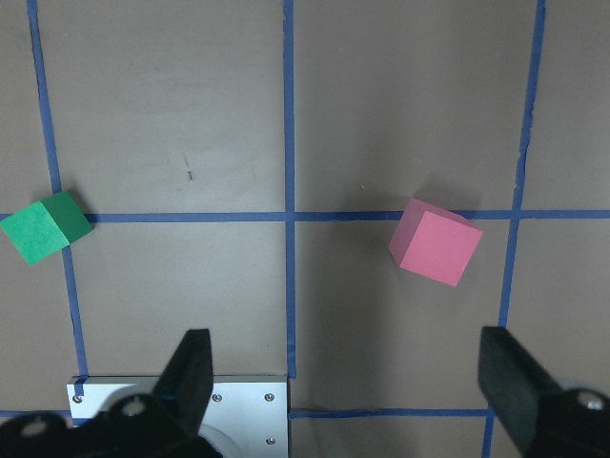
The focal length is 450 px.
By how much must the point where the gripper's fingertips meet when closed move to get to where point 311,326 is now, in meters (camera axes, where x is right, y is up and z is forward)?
(-0.013, -0.072, 0.339)

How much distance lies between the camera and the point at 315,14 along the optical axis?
41.4cm

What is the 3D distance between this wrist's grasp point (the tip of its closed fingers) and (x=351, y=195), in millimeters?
311

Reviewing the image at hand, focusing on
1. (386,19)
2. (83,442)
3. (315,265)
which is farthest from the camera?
(315,265)

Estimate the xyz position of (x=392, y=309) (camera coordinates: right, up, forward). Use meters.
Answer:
(0.088, -0.091, 0.495)

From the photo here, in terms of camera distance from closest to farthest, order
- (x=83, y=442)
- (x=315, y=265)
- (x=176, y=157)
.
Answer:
(x=83, y=442), (x=176, y=157), (x=315, y=265)

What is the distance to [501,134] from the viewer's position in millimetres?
446

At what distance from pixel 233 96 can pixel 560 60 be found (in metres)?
0.319

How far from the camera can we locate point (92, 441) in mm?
95

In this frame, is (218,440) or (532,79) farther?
(218,440)

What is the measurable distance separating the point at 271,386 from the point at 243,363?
41 millimetres

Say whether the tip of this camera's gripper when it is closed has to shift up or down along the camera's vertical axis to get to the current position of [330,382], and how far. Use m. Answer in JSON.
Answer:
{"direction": "down", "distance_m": 0.140}

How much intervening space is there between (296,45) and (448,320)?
332 mm

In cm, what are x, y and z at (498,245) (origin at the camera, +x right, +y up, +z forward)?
(19.9, -1.9, 47.7)

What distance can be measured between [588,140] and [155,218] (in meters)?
0.450

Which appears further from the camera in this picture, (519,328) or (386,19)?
(519,328)

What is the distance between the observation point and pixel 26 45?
41.7 cm

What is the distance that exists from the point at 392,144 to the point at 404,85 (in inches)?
2.26

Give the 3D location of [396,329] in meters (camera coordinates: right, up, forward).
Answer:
(0.094, -0.115, 0.501)

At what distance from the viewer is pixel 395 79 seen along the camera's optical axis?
0.431 meters

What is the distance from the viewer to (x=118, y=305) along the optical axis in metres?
0.487

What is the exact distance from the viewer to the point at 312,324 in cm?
49.7

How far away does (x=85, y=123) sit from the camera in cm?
43.7

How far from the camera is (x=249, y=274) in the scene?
1.577ft

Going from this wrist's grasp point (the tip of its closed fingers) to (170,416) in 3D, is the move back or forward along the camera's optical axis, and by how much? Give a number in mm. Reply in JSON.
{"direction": "back", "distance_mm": 55}

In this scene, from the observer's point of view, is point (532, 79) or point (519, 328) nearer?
point (532, 79)

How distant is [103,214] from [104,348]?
15.6 centimetres
